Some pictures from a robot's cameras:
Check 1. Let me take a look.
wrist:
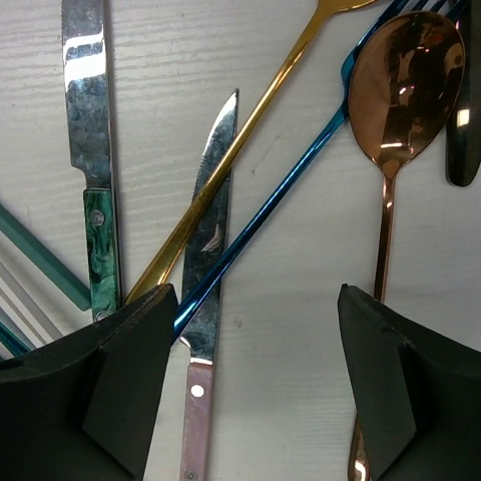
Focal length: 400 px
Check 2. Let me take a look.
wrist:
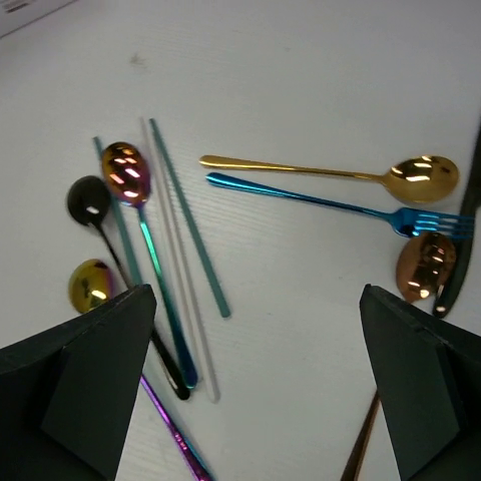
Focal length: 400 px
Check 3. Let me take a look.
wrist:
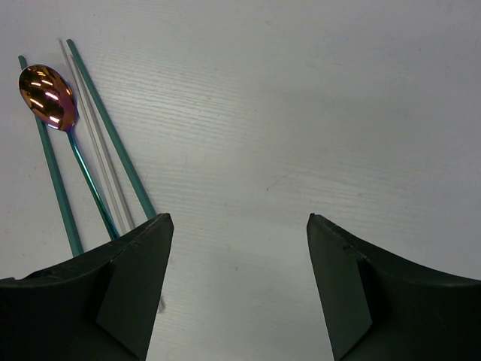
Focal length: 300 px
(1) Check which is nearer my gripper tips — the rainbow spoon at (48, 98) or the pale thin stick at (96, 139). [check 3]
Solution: The pale thin stick, it's closer.
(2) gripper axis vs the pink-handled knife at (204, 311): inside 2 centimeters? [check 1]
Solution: no
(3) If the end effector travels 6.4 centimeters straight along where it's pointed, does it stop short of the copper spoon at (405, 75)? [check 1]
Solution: no
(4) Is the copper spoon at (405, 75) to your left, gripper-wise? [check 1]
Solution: no
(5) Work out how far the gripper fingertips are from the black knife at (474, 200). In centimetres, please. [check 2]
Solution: Distance is 24.2 centimeters.
